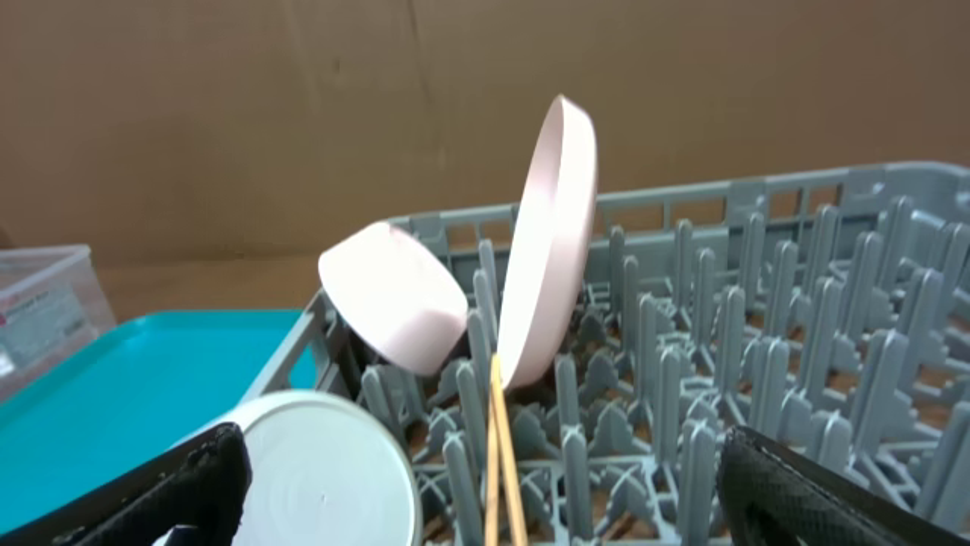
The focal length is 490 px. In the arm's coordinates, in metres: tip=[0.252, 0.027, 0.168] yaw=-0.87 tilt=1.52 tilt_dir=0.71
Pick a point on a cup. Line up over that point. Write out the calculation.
Cup: at (326, 470)
Where the gripper would land: below the picture
Gap right in the picture ≈ -0.076 m
Gap up in the picture ≈ 0.073 m
Picture right, in the arm's axes = (cos(yaw), sin(yaw)) = (cos(-0.87), sin(-0.87)) = (0.645, -0.764)
Picture up, in the arm's axes = (-sin(yaw), cos(yaw)) = (0.764, 0.645)
Move = gap right × picture right + gap up × picture up = -0.076 × (0.645, -0.764) + 0.073 × (0.764, 0.645) = (0.007, 0.105) m
Target = tip + move = (0.252, 0.027) + (0.007, 0.105) = (0.259, 0.132) m
Length of the move = √(0.007² + 0.105²) = 0.105 m
Lined up before moving (within 0.02 m)? 0.105 ≥ 0.02, so no
